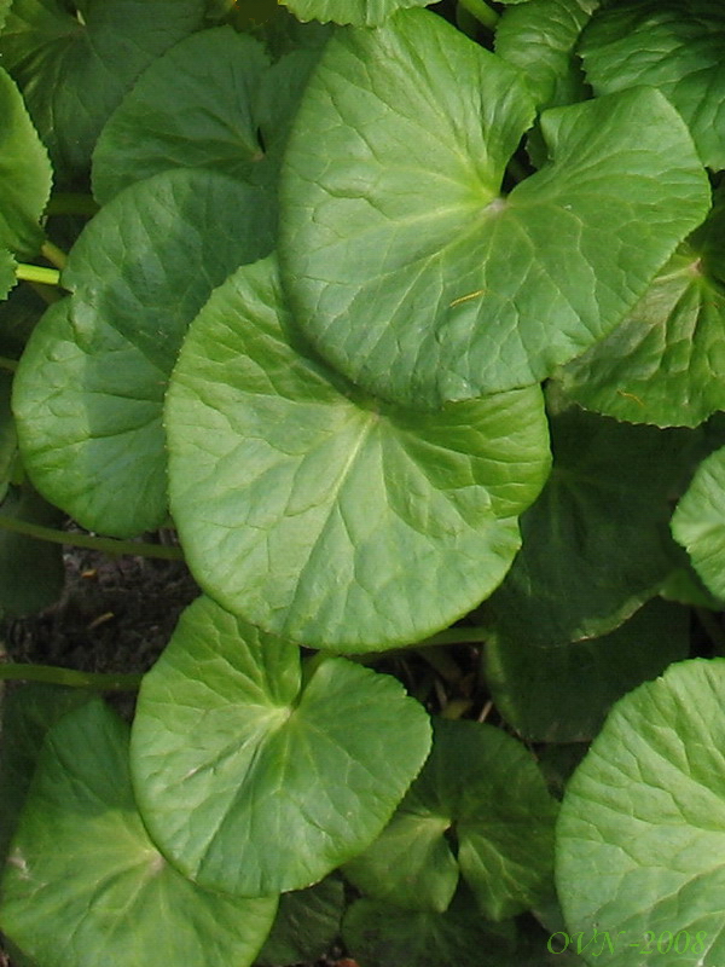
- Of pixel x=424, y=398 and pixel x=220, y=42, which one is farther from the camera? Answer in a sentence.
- Pixel x=220, y=42 is the farther one.
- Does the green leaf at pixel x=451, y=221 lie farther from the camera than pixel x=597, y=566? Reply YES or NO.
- NO.
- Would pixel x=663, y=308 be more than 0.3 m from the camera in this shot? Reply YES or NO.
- YES.
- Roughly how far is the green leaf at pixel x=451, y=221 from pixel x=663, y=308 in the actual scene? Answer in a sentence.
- It's about 0.068 m.
